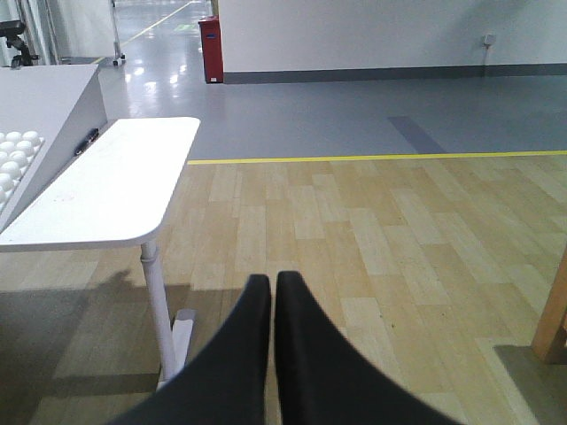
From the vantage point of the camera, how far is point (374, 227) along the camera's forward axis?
184.6 cm

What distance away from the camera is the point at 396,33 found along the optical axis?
155.49 inches

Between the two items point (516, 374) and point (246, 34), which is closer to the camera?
point (516, 374)

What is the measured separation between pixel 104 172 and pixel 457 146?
229.0 cm

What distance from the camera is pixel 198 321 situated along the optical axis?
1438 mm

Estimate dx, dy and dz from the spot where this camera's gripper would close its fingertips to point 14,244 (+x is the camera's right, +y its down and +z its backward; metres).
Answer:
(-0.421, 0.051, -0.593)

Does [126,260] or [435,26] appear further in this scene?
[435,26]

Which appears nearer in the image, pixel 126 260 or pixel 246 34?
pixel 126 260

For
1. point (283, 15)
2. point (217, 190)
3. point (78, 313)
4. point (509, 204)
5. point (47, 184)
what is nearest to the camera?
point (47, 184)

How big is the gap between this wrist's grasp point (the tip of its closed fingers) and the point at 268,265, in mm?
1607

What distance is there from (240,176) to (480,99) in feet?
7.23

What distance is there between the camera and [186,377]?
7.2 centimetres

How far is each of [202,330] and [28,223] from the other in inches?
30.42

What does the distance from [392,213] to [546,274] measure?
61.5cm

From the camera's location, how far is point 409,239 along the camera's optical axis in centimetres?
176.1

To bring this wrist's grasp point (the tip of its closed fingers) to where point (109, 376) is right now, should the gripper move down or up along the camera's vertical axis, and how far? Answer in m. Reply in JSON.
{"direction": "down", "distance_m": 0.489}

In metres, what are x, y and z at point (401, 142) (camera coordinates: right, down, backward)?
(0.797, -0.327, -2.733)

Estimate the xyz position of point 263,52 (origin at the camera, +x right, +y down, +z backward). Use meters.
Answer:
(-0.095, -1.292, -3.984)

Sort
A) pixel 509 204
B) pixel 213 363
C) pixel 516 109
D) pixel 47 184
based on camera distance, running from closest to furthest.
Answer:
pixel 213 363, pixel 47 184, pixel 509 204, pixel 516 109

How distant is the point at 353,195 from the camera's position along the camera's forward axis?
7.319 ft

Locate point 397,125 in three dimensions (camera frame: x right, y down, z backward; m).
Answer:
(0.846, -0.476, -3.008)

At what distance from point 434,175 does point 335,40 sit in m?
2.14

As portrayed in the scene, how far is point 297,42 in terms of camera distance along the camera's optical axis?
395.4 centimetres

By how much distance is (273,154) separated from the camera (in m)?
2.76

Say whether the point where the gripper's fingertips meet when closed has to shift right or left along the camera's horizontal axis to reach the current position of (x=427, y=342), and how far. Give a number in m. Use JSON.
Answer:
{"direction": "right", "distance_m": 0.448}

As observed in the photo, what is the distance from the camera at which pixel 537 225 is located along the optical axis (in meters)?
1.85

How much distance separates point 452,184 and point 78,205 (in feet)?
6.12
